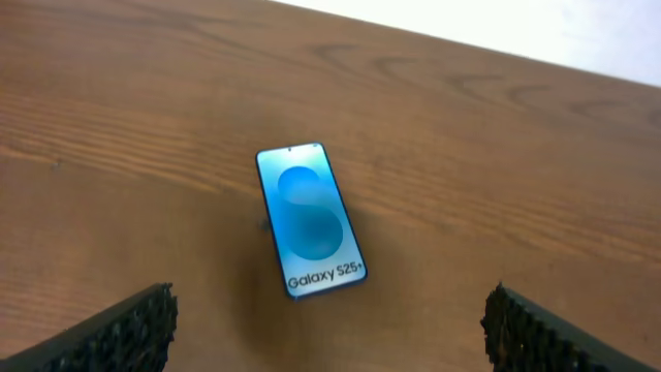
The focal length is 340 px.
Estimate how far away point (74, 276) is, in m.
0.269
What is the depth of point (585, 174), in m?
0.430
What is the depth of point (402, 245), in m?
0.332
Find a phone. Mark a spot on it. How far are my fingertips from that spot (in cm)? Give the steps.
Where the fingertips would meet: pixel (329, 305), depth ≈ 9.5 cm
Phone: pixel (320, 254), depth ≈ 30.4 cm
Forward = object depth − fingertip depth = 30.4 − 9.5 = 20.9 cm
Right of the fingertips ≈ -1.0 cm
Down from the fingertips ≈ 2.8 cm
Distance = √(forward² + right² + down²) = √(20.9² + (-1.0)² + 2.8²) = 21.1 cm
